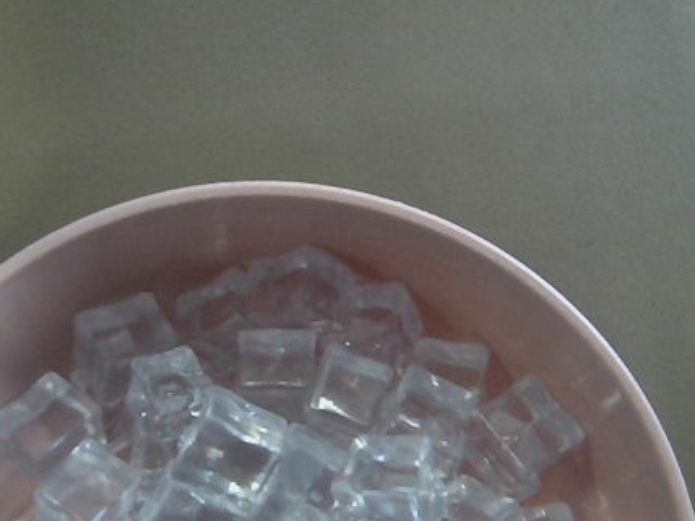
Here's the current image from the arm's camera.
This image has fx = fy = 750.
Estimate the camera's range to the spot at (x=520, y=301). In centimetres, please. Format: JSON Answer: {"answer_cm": 17.9}
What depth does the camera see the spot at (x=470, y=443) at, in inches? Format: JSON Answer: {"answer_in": 8.3}
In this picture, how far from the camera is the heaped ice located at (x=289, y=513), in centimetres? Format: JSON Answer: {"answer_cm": 20.2}
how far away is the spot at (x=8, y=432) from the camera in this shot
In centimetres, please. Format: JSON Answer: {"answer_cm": 20.4}
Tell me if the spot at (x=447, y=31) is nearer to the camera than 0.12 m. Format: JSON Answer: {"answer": false}
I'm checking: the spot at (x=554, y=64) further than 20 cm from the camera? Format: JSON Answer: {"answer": true}
